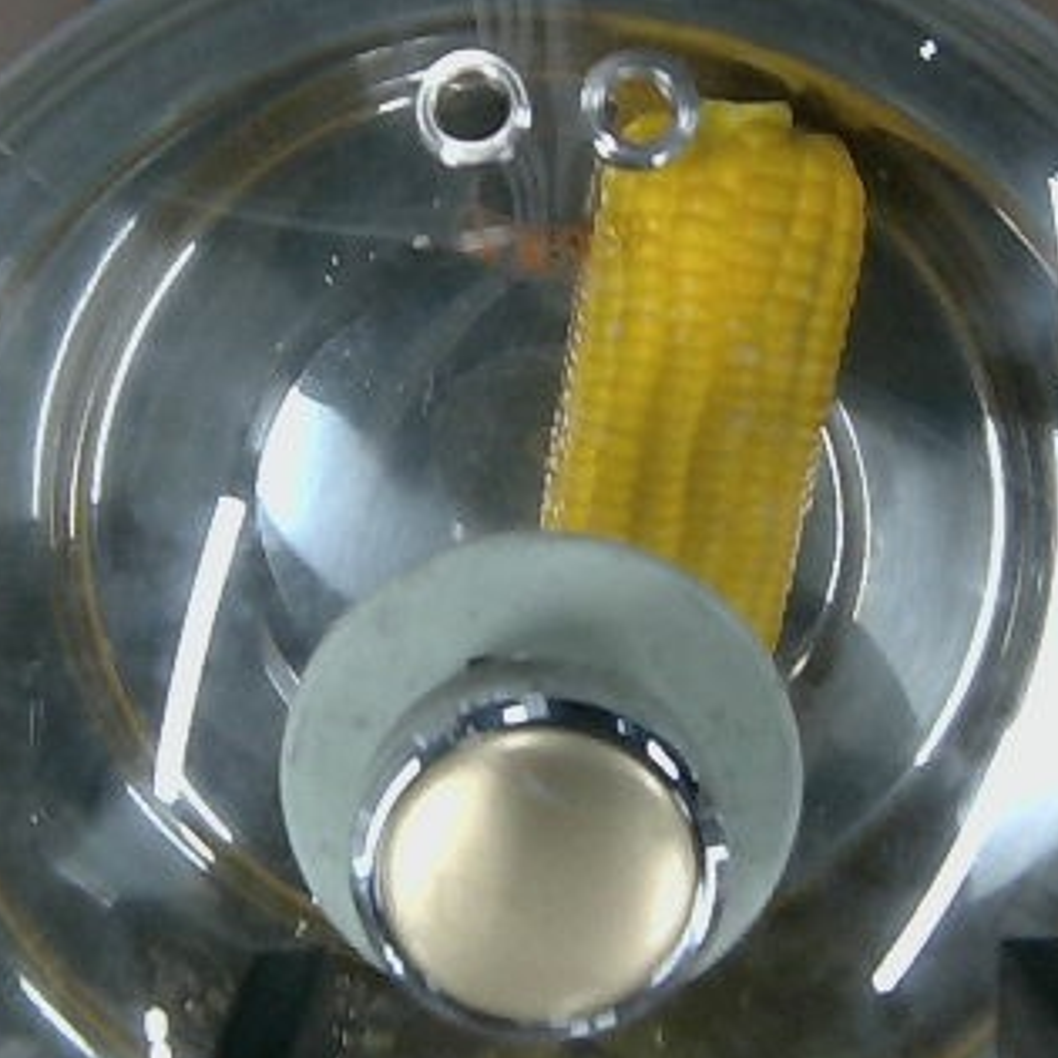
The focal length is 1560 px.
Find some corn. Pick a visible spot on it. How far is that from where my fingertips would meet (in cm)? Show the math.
Where the fingertips would meet: pixel (659, 1012), depth ≈ 16.0 cm
Corn: pixel (720, 280), depth ≈ 26.3 cm
Forward = object depth − fingertip depth = 26.3 − 16.0 = 10.3 cm
Right of the fingertips ≈ 1.8 cm
Down from the fingertips ≈ -8.6 cm
Straight-line distance = √(forward² + right² + down²) = √(10.3² + 1.8² + (-8.6)²) = 13.5 cm
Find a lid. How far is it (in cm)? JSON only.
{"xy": [189, 350], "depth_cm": 30.9}
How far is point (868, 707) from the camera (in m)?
0.330
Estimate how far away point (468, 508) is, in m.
0.338
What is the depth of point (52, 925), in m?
0.271
